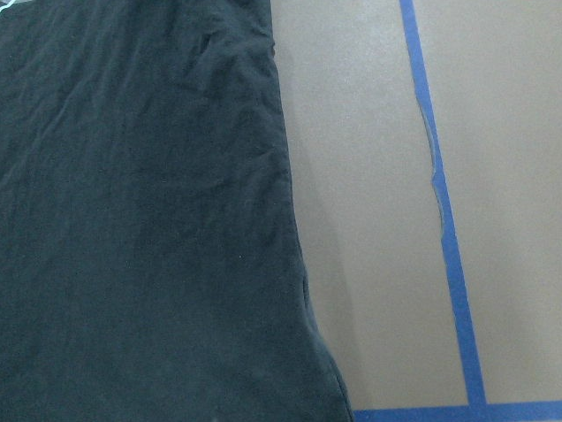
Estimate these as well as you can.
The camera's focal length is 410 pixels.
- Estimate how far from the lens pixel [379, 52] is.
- roughly 305 mm
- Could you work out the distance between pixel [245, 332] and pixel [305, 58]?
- roughly 205 mm
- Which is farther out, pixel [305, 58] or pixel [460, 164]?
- pixel [305, 58]
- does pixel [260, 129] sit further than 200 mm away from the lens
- yes
